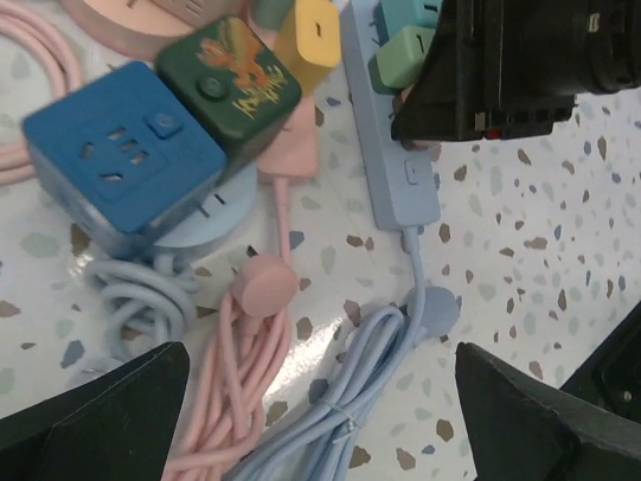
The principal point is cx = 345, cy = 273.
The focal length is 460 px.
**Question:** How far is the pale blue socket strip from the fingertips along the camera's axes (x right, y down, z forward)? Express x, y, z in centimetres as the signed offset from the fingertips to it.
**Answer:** (4.7, -9.6, 18.5)

